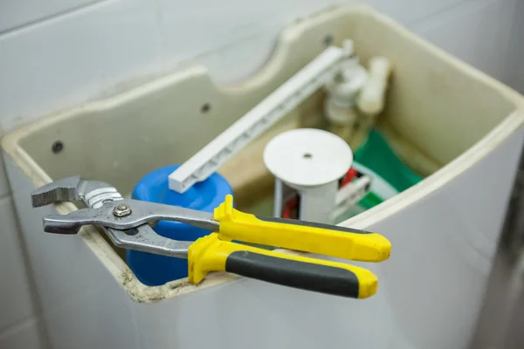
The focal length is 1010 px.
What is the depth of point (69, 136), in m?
0.846
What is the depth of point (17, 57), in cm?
79.0
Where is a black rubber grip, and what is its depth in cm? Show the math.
Location: (293, 274)
Opposite edges: (227, 260), (358, 286)
Span in the image = √((358 - 227)² + (286 - 260)²) = 134 px
Actual span ≈ 8.7 cm
Distance = focal length × actual span / span in the image = 1010 × 8.7 / 134 = 65.6 cm
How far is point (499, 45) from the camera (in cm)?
122.6
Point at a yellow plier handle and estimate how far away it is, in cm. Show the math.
Location: (279, 268)
Opposite edges: (188, 254), (376, 285)
Span in the image = √((376 - 188)² + (285 - 254)²) = 191 px
Actual span ≈ 12.6 cm
Distance = focal length × actual span / span in the image = 1010 × 12.6 / 191 = 66.6 cm
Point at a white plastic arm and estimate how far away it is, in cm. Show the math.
Location: (261, 117)
Opposite edges: (170, 188), (352, 44)
Span in the image = √((352 - 170)² + (188 - 44)²) = 232 px
Actual span ≈ 20.2 cm
Distance = focal length × actual span / span in the image = 1010 × 20.2 / 232 = 87.9 cm
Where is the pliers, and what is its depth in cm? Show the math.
Location: (220, 244)
Opposite edges: (34, 200), (382, 260)
Span in the image = √((382 - 34)² + (260 - 200)²) = 353 px
Actual span ≈ 24.3 cm
Distance = focal length × actual span / span in the image = 1010 × 24.3 / 353 = 69.5 cm
